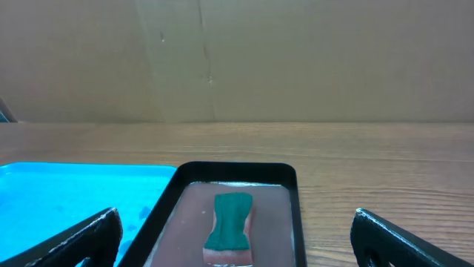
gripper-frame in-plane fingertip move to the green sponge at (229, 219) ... 0.7 centimeters to the left, then 15.3 centimeters down
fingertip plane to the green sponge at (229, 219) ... 15.6 centimeters
